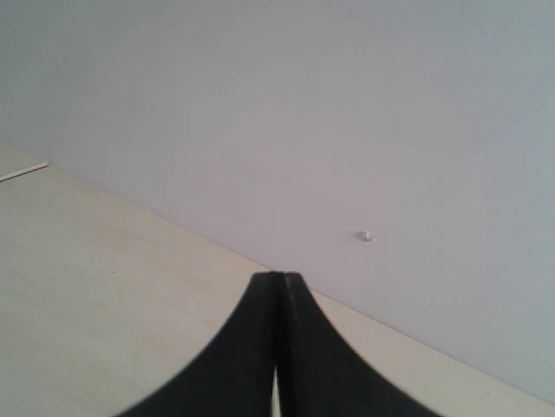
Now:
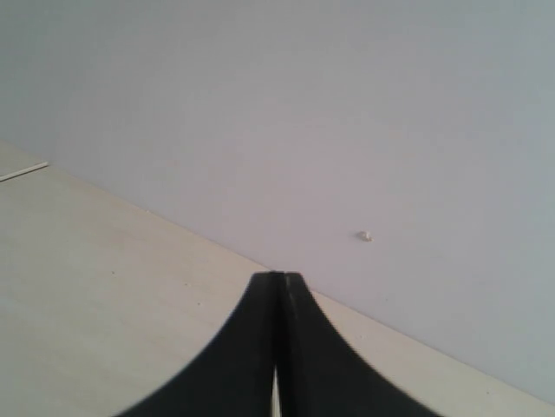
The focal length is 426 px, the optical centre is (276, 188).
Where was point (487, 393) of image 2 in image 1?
[487, 393]
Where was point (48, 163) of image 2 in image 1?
[48, 163]
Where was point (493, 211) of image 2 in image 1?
[494, 211]
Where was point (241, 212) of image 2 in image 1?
[241, 212]
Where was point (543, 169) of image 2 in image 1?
[543, 169]
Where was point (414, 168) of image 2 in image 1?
[415, 168]
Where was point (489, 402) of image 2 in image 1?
[489, 402]
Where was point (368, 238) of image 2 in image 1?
[369, 238]
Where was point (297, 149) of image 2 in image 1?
[297, 149]
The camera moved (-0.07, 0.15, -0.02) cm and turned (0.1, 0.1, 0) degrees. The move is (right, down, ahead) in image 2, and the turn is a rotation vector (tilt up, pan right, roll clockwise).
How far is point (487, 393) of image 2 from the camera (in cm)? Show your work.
Same point in image 1: (487, 393)
Lens distortion: small
Without the rotation = (487, 393) rotated by (-0.1, -0.1, 0) degrees = (486, 394)
Shift in x = 486 - 487 = -1 px, too small to triangulate
Depth: about 68.3 cm
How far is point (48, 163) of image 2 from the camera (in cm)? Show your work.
Same point in image 1: (48, 163)
Lens distortion: small
Without the rotation = (48, 163) rotated by (-0.1, -0.1, 0) degrees = (47, 164)
Shift in x = 47 - 48 = -1 px, too small to triangulate
Depth: about 72.4 cm
